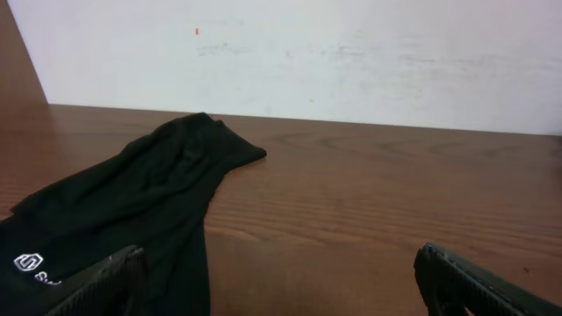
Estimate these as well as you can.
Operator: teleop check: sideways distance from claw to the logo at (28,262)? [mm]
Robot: 216 to the left
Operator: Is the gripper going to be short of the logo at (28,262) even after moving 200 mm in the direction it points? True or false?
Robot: false
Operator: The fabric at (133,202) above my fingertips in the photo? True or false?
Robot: true
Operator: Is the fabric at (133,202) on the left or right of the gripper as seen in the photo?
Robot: left
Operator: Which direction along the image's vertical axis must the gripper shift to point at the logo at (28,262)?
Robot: down
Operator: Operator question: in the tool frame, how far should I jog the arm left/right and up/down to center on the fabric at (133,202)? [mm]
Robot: 172 to the left and 117 down
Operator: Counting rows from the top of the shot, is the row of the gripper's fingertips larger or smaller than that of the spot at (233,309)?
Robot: smaller
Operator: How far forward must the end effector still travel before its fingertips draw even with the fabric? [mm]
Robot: 200
